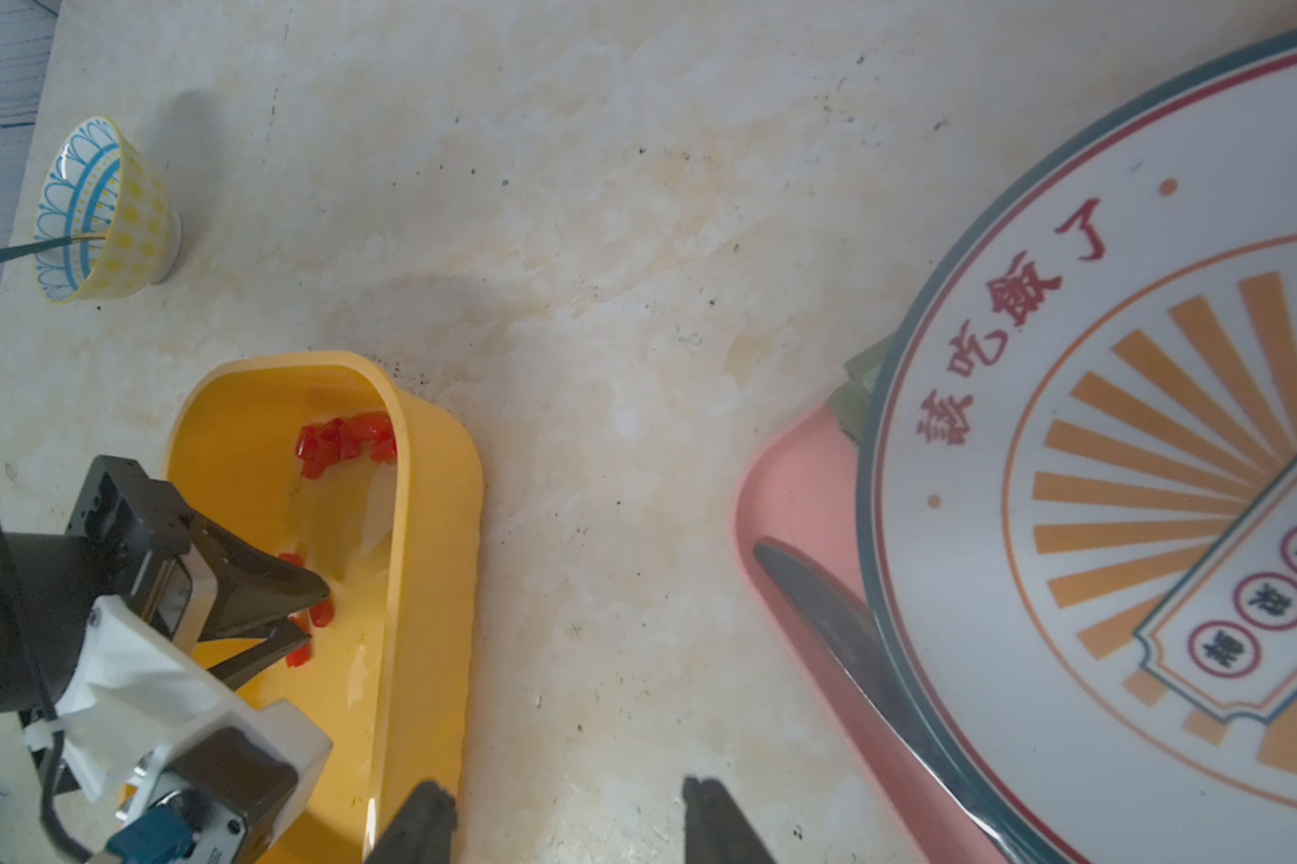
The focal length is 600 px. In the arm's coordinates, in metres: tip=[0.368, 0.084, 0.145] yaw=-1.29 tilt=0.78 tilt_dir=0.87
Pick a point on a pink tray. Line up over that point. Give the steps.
Pink tray: pixel (791, 477)
Spot straight below the gripper: (758, 664)
Error right in the image ≈ 0.016 m
Error up in the image ≈ 0.061 m
Image right, in the arm's axes = (cos(yaw), sin(yaw)) = (cos(-1.29), sin(-1.29)) = (0.277, -0.961)
Image up, in the arm's axes = (-sin(yaw), cos(yaw)) = (0.961, 0.277)
Move = error right × image right + error up × image up = 0.016 × (0.277, -0.961) + 0.061 × (0.961, 0.277) = (0.063, 0.002) m
New position = tip + move = (0.368, 0.084) + (0.063, 0.002) = (0.431, 0.086) m
Distance to move = √(0.063² + 0.002²) = 0.063 m
Lined up before the move (within 0.02 m)? 0.063 ≥ 0.02, so no
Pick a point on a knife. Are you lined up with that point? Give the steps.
Knife: pixel (818, 605)
Spot straight below the gripper: (758, 664)
Error right in the image ≈ 0.022 m
Error up in the image ≈ 0.021 m
Image right, in the arm's axes = (cos(yaw), sin(yaw)) = (cos(-1.29), sin(-1.29)) = (0.277, -0.961)
Image up, in the arm's axes = (-sin(yaw), cos(yaw)) = (0.961, 0.277)
Move = error right × image right + error up × image up = 0.022 × (0.277, -0.961) + 0.021 × (0.961, 0.277) = (0.026, -0.015) m
New position = tip + move = (0.368, 0.084) + (0.026, -0.015) = (0.394, 0.069) m
Distance to move = √(0.026² + (-0.015)²) = 0.030 m
Lined up (within 0.02 m)? 0.030 ≥ 0.02, so no
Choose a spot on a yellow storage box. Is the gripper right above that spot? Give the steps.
Yellow storage box: pixel (432, 531)
Spot straight below the gripper: (758, 664)
Error right in the image ≈ -0.108 m
Error up in the image ≈ 0.044 m
Image right, in the arm's axes = (cos(yaw), sin(yaw)) = (cos(-1.29), sin(-1.29)) = (0.277, -0.961)
Image up, in the arm's axes = (-sin(yaw), cos(yaw)) = (0.961, 0.277)
Move = error right × image right + error up × image up = -0.108 × (0.277, -0.961) + 0.044 × (0.961, 0.277) = (0.012, 0.116) m
New position = tip + move = (0.368, 0.084) + (0.012, 0.116) = (0.380, 0.200) m
Distance to move = √(0.012² + 0.116²) = 0.117 m
Lined up (within 0.02 m)? 0.117 ≥ 0.02, so no
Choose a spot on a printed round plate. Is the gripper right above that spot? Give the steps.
Printed round plate: pixel (1159, 441)
Spot straight below the gripper: (758, 664)
Error right in the image ≈ 0.108 m
Error up in the image ≈ 0.065 m
Image right, in the arm's axes = (cos(yaw), sin(yaw)) = (cos(-1.29), sin(-1.29)) = (0.277, -0.961)
Image up, in the arm's axes = (-sin(yaw), cos(yaw)) = (0.961, 0.277)
Move = error right × image right + error up × image up = 0.108 × (0.277, -0.961) + 0.065 × (0.961, 0.277) = (0.092, -0.086) m
New position = tip + move = (0.368, 0.084) + (0.092, -0.086) = (0.460, -0.002) m
Distance to move = √(0.092² + (-0.086)²) = 0.126 m
Lined up (within 0.02 m)? 0.126 ≥ 0.02, so no
